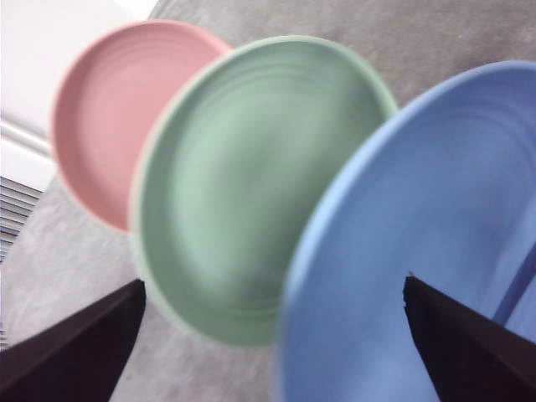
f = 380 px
Where is the blue plate at column 426, row 244 left-right relative to the gripper fingers, and how far? A rough figure will do.
7 cm right.
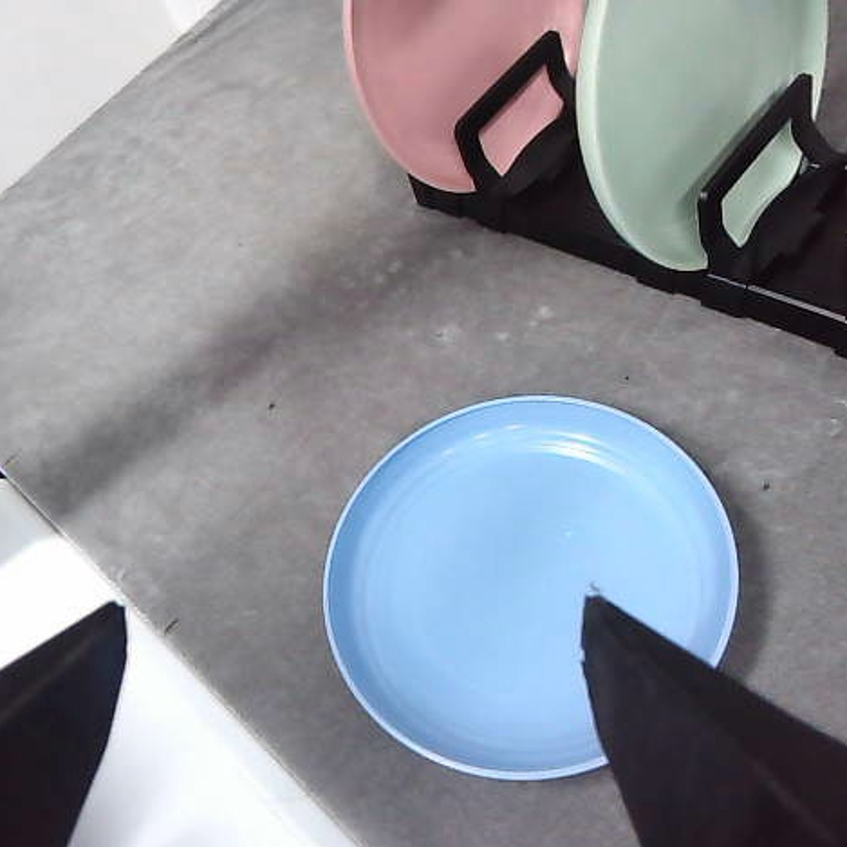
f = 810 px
Where is the green plate at column 692, row 102 left-right relative to the gripper fingers, and how far? A rough figure will do.
18 cm right.
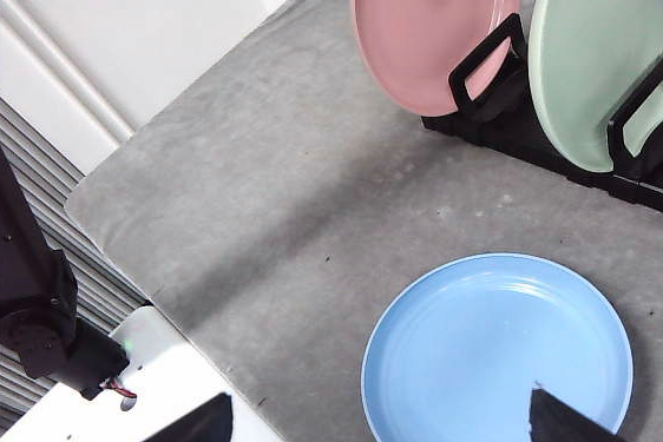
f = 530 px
Where is the blue plate at column 496, row 377 left-right relative to the gripper fingers, and how far? A rough figure will do.
9 cm right.
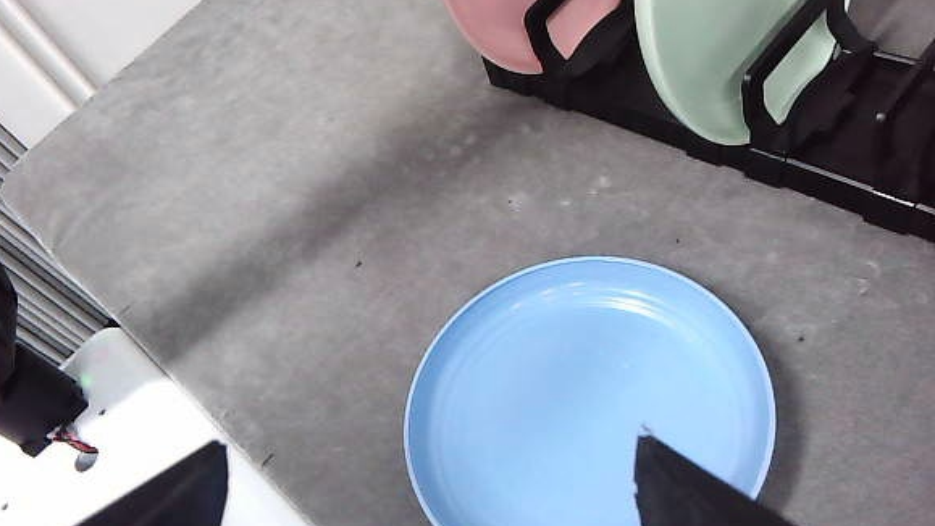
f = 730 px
Where is the black rack at column 855, row 129 left-right relative to the gripper fingers, and how far? A rough figure will do.
26 cm right.
